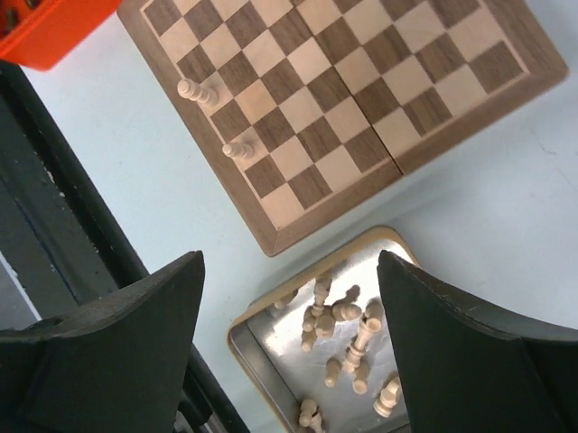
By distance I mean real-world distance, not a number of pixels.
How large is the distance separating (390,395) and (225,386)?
0.586 feet

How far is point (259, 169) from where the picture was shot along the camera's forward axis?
32.6cm

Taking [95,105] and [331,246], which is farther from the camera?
[95,105]

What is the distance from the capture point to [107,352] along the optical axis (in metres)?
0.073

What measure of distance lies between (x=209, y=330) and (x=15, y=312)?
0.263 meters

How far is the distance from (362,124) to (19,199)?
16.03 inches

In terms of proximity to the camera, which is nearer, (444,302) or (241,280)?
(444,302)

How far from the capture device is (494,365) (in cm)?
6.4

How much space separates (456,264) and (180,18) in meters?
0.343

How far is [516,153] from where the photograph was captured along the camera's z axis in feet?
0.984

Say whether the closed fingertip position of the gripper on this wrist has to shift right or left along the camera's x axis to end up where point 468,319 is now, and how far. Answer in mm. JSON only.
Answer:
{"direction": "right", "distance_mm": 40}

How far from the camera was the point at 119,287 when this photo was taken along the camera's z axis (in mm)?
403

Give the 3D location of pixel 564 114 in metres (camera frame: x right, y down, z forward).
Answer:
(0.225, -0.086, 0.288)

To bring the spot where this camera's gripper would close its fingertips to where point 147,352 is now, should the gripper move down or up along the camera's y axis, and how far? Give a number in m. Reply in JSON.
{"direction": "down", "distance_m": 0.018}

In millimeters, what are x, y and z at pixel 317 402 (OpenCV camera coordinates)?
(25, 190, 362)

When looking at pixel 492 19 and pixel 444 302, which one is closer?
pixel 444 302

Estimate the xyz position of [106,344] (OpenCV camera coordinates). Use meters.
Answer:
(-0.039, 0.026, 0.072)

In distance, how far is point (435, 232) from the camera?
32.2 cm

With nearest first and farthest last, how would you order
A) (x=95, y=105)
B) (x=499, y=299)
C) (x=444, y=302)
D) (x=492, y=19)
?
(x=444, y=302) → (x=492, y=19) → (x=499, y=299) → (x=95, y=105)

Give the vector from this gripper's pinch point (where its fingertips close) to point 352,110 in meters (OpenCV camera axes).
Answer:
(0.052, -0.109, 0.152)

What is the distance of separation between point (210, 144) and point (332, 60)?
5.27 inches

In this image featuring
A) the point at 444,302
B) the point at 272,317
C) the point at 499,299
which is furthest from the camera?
the point at 272,317

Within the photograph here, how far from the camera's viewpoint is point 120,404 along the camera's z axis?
3.10 inches

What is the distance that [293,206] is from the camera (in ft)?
1.060

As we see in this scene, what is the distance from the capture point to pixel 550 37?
0.284m

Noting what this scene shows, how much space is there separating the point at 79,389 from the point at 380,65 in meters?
0.301

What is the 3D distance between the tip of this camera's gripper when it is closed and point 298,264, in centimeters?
20.7
